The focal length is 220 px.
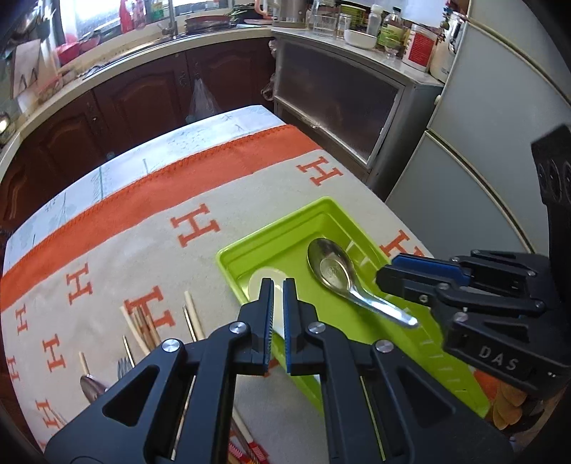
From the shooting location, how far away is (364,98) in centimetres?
52.8

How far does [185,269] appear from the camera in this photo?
7.77 inches

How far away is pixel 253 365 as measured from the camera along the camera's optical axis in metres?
0.065

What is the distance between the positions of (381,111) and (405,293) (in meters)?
0.569

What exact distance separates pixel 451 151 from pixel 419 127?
0.434 ft

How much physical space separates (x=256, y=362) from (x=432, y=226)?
0.645 meters

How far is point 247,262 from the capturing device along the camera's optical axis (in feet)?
0.606

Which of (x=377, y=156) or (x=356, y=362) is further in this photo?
(x=377, y=156)

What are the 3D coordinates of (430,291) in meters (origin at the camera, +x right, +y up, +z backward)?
(0.079, -0.035, -0.091)

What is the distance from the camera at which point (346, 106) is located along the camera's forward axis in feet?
1.960

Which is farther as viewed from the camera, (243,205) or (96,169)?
(96,169)

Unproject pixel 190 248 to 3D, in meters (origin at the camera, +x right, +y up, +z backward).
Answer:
(-0.091, -0.025, -0.210)

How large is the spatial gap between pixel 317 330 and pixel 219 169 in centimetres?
24.7

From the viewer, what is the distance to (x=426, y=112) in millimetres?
448

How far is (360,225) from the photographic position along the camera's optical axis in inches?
9.40

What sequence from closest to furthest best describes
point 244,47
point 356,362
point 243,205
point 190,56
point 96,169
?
1. point 356,362
2. point 243,205
3. point 96,169
4. point 190,56
5. point 244,47

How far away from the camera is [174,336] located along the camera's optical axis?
16.1 centimetres

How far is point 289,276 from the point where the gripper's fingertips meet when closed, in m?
0.070

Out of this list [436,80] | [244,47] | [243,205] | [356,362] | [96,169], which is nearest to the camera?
[356,362]

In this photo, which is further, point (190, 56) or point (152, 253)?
point (190, 56)

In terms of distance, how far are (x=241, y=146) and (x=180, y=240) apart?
0.540 ft

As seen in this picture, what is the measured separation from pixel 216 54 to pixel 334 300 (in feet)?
2.884

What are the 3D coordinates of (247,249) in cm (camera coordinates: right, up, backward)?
(-2.6, -2.0, -17.6)

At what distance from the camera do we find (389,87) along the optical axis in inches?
17.22

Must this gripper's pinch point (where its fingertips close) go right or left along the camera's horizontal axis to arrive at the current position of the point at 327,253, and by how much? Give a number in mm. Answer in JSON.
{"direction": "right", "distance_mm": 44}

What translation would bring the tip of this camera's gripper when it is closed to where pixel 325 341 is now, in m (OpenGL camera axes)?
(0.017, -0.008, 0.060)

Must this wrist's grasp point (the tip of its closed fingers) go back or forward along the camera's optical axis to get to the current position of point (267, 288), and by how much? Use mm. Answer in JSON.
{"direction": "back", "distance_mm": 21}
